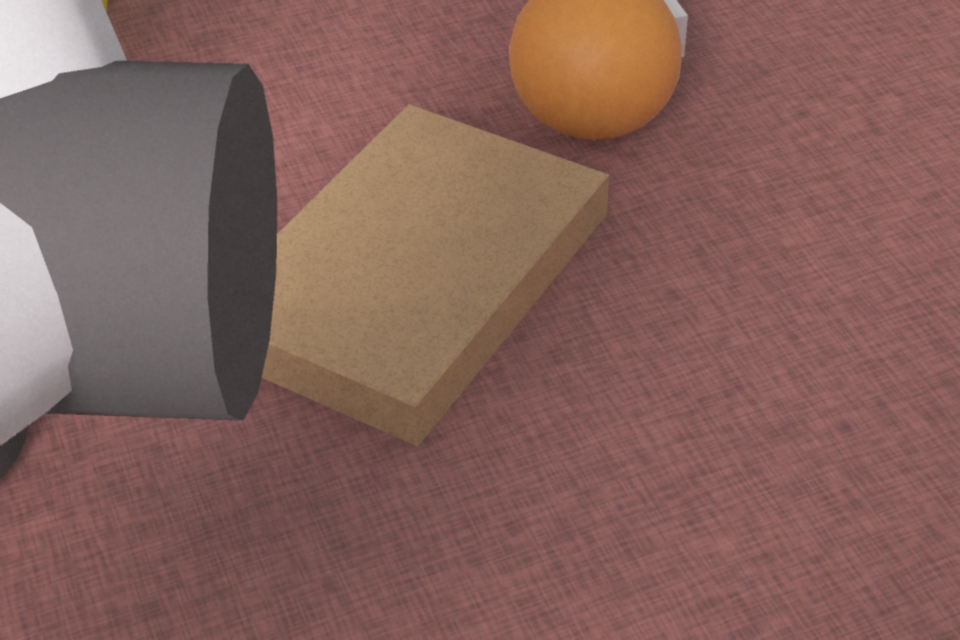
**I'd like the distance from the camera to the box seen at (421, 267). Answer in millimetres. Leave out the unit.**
609

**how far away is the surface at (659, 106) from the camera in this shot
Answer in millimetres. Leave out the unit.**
675

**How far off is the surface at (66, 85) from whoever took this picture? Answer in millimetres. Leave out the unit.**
282

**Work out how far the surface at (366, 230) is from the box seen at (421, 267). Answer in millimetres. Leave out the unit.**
30

